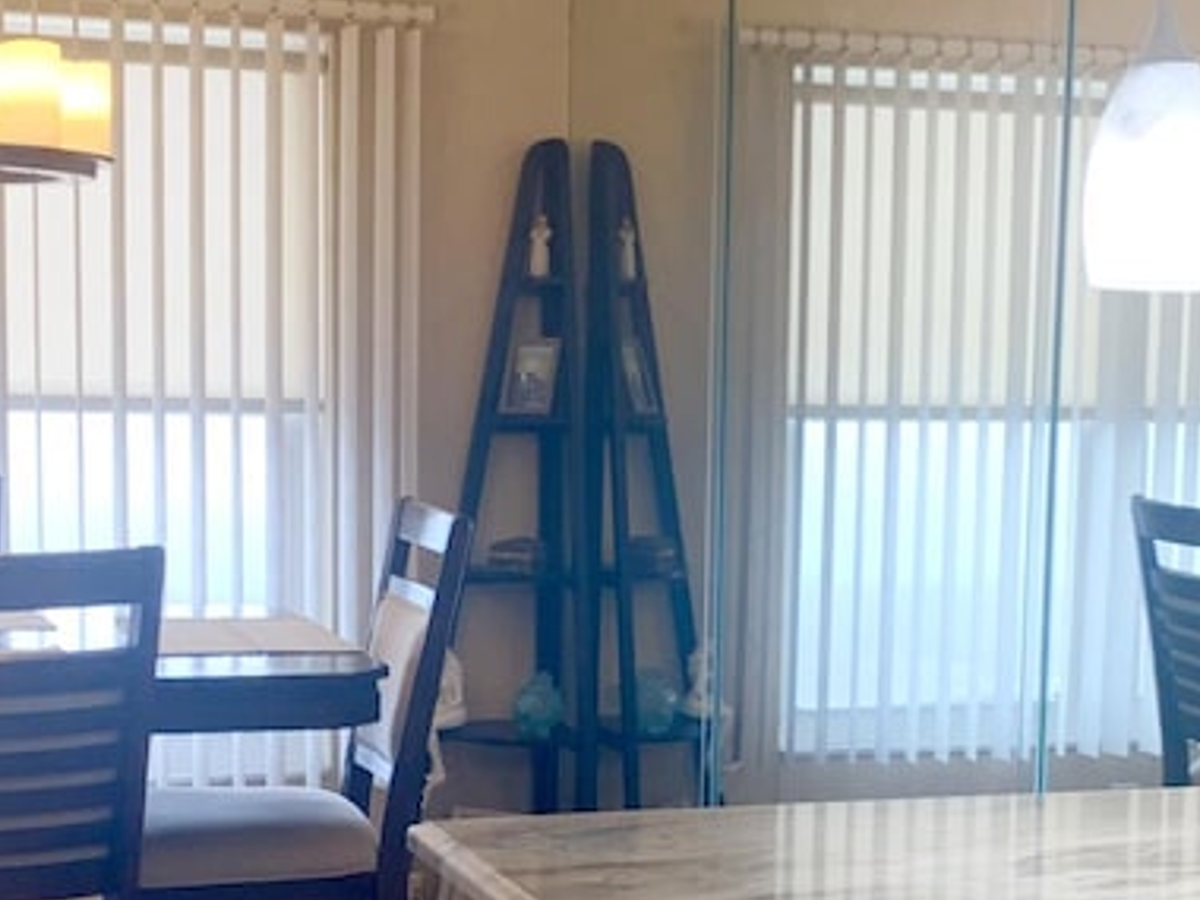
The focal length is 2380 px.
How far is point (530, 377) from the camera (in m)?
5.13
